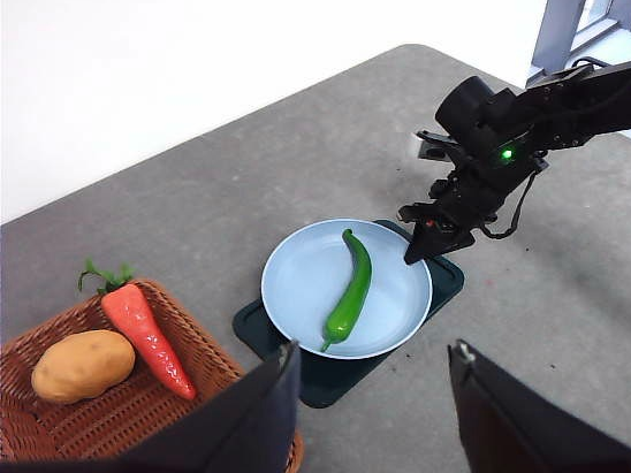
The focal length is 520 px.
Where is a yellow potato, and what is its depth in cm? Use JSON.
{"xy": [88, 361], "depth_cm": 50.2}
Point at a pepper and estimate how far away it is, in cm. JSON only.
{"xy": [343, 315], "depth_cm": 61.2}
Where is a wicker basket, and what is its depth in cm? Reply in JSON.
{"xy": [39, 430], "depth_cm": 50.2}
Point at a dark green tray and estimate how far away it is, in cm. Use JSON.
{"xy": [328, 378], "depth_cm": 57.3}
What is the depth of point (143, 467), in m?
0.06
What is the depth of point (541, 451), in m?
0.08
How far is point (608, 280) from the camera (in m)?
0.70
